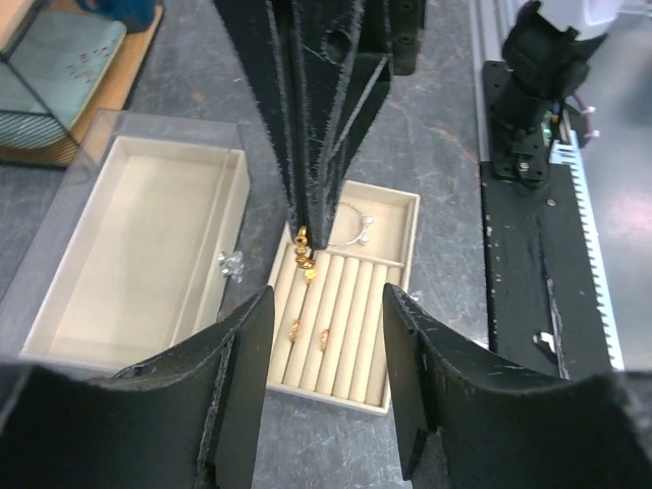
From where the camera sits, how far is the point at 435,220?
45.9cm

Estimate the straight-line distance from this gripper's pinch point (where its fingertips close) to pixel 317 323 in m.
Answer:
0.24

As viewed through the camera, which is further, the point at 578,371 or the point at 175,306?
the point at 578,371

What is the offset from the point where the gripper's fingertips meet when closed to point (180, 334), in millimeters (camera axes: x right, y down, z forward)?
(-130, 59, 198)

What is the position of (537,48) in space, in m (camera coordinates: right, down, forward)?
(0.208, -0.200, 0.400)

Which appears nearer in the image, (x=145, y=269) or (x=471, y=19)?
(x=145, y=269)

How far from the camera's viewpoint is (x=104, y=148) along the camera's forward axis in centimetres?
38.8

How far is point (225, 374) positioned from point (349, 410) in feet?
1.03

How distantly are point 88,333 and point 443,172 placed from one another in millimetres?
412

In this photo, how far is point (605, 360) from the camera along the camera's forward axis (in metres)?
0.39

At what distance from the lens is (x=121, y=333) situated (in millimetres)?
347

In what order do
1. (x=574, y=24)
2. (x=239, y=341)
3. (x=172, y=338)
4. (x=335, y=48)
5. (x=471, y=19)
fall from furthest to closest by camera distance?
(x=471, y=19)
(x=574, y=24)
(x=172, y=338)
(x=335, y=48)
(x=239, y=341)

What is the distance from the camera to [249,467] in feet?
0.35

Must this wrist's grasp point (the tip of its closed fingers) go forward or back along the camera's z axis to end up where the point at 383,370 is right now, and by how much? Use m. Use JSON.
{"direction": "forward", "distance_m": 0.220}

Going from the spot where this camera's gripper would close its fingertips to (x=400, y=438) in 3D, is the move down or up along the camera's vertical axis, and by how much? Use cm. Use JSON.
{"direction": "down", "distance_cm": 3.7}

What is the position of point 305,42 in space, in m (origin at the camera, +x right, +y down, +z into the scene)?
(-0.008, -0.059, 0.116)

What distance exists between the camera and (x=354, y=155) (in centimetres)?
17.2

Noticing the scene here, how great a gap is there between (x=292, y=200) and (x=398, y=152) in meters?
0.37

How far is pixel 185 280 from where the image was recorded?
1.213 feet

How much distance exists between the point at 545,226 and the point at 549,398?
0.47 metres

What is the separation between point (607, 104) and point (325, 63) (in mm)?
594

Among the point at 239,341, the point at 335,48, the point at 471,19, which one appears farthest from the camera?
the point at 471,19

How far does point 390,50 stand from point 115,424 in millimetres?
151

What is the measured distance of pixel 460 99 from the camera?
54.1 cm

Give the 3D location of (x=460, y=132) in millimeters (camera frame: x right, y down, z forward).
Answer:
(167, -146, 516)

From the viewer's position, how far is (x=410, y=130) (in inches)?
20.25

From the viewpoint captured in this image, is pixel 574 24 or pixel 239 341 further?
pixel 574 24
